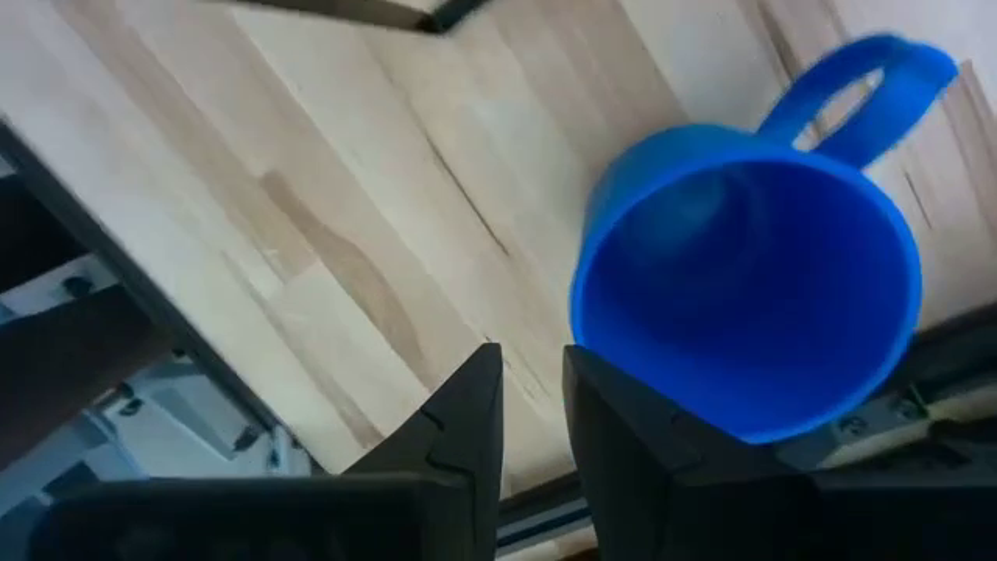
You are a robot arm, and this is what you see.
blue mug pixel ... [748, 281]
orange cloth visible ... N
